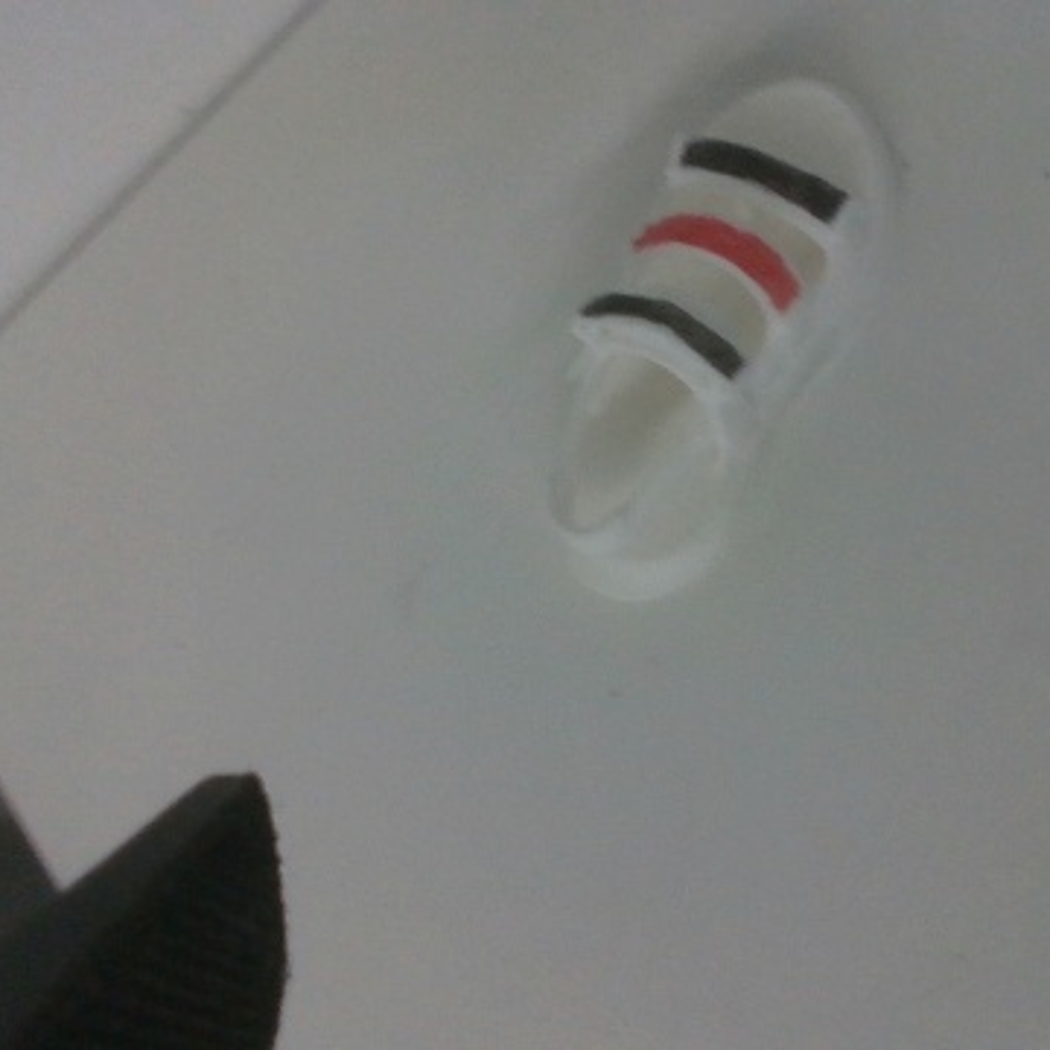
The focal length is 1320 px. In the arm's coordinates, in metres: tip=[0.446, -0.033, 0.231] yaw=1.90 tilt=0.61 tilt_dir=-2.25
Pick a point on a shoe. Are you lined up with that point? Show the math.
Shoe: at (698, 357)
Where the gripper would land if lowered straight down: (984, 740)
Error right in the image ≈ -0.046 m
Error up in the image ≈ 0.084 m
Image right, in the arm's axes = (cos(yaw), sin(yaw)) = (cos(1.90), sin(1.90)) = (-0.323, 0.946)
Image up, in the arm's axes = (-sin(yaw), cos(yaw)) = (-0.946, -0.323)
Move = error right × image right + error up × image up = -0.046 × (-0.323, 0.946) + 0.084 × (-0.946, -0.323) = (-0.065, -0.071) m
Goal = tip + move = (0.446, -0.033) + (-0.065, -0.071) = (0.381, -0.104) m
Length of the move = √((-0.065)² + (-0.071)²) = 0.096 m
Lined up (within 0.02 m)? 0.096 ≥ 0.02, so no
